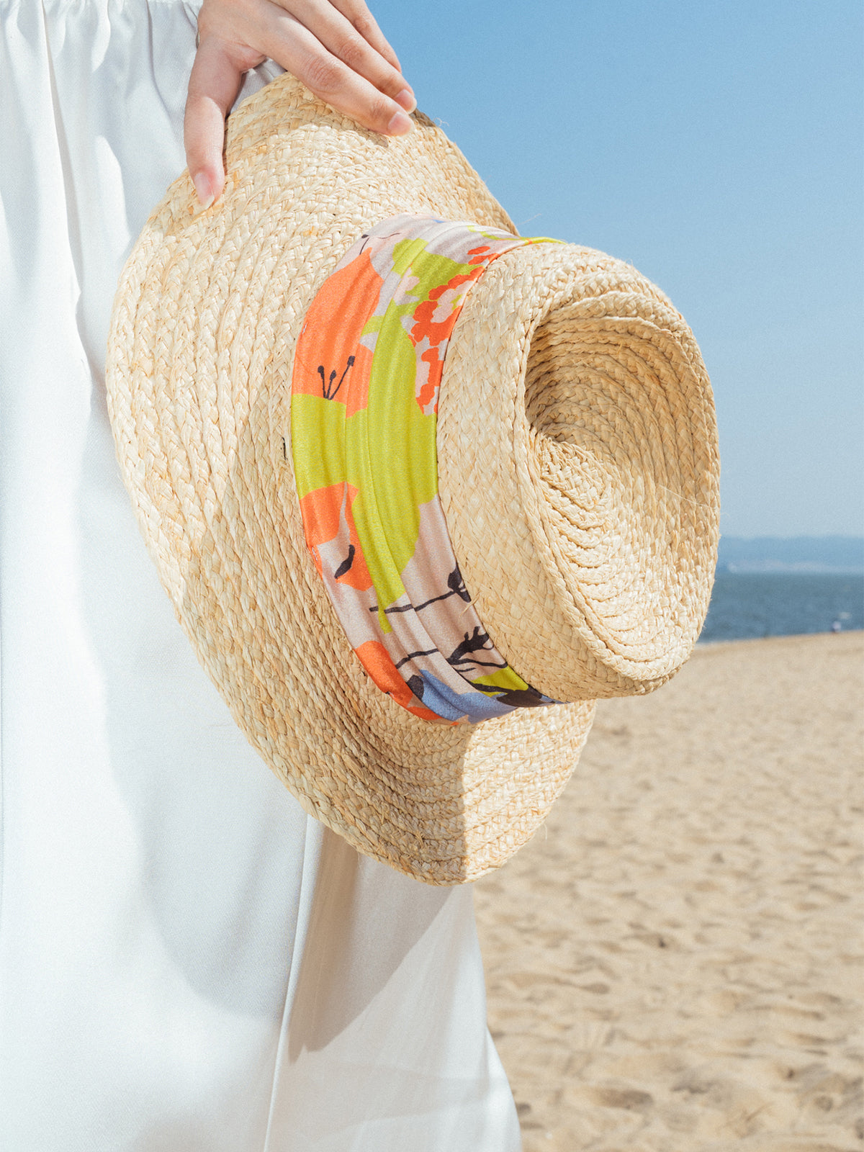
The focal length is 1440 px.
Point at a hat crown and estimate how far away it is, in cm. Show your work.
Location: (579, 470)
Endpoints: (552, 245), (608, 695)
Apparent size = sqrt((608 - 552)^2 + (695 - 245)^2) = 453 px
Actual size ≈ 18.2 cm
Distance = focal length * actual size / apparent size = 1440 * 18.2 / 453 = 57.9 cm
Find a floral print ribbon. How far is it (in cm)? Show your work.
Location: (395, 464)
Endpoints: (374, 230), (416, 713)
Apparent size = sqrt((416 - 374)^2 + (713 - 230)^2) = 485 px
Actual size ≈ 18.3 cm
Distance = focal length * actual size / apparent size = 1440 * 18.3 / 485 = 54.3 cm
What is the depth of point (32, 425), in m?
0.567
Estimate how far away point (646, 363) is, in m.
0.622
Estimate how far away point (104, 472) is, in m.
0.581
